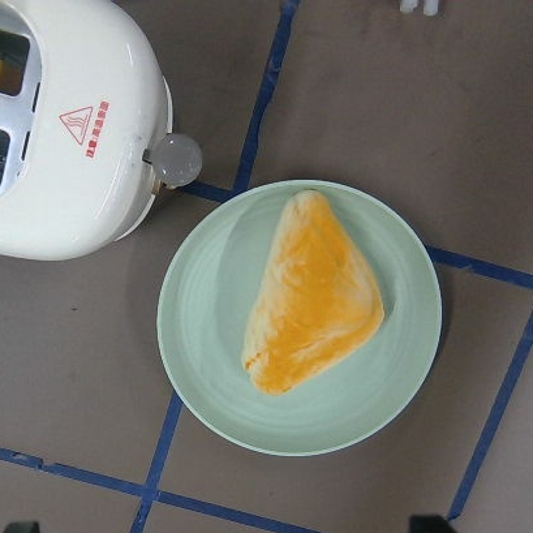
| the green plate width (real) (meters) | 0.199 |
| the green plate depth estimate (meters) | 0.450 |
